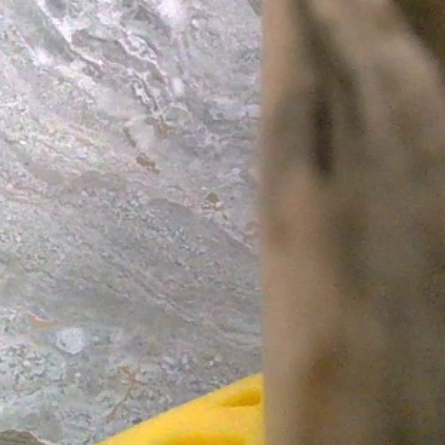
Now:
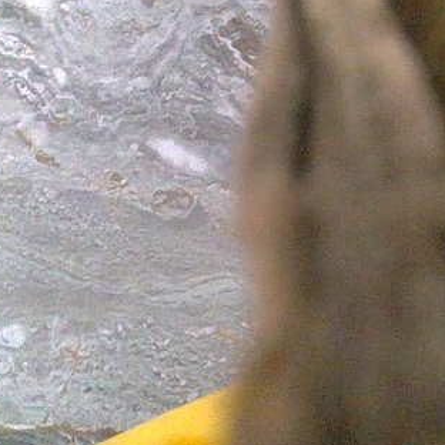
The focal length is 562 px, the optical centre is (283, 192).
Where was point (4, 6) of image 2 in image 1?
[139, 9]
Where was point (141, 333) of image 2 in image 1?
[206, 370]
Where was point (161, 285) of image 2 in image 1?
[237, 323]
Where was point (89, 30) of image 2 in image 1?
[213, 49]
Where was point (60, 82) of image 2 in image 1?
[176, 91]
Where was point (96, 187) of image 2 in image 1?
[190, 203]
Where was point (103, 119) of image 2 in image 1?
[211, 137]
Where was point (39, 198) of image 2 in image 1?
[131, 201]
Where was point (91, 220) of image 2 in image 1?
[179, 236]
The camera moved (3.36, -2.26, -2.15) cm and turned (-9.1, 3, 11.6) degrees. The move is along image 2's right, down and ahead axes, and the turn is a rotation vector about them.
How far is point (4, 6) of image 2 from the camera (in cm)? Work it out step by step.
Same point in image 1: (139, 9)
Lens distortion: small
Corrected for the turn = (139, 9) rotated by (9.1, -3, -11.6) degrees = (51, -60)
Parallax in y = -60 − 6 = -66 px
Pixels from centre = -60 − 192 = -252 px
Depth = (focal length × move down − pixels from centre × move ahead) / parallax = (562 × (-2.26) − (-252) × (-2.15)) / (-66) = (-1270.12 − 541.8) / (-66) = -1811.92 / (-66) = 27.5 cm
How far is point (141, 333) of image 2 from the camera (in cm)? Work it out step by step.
Same point in image 1: (206, 370)
Lens distortion: small
Corrected for the turn = (206, 370) rotated by (9.1, -3, -11.6) degrees = (207, 291)
Parallax in x = 207 − 141 = 66 px
Pixels from centre = 207 − 283 = -76 px
Depth = (focal length × move right − pixels from centre × move ahead) / parallax = (562 × 3.36 − (-76) × (-2.15)) / 66 = (1888.32 − 163.4) / 66 = 1724.92 / 66 = 26.1 cm
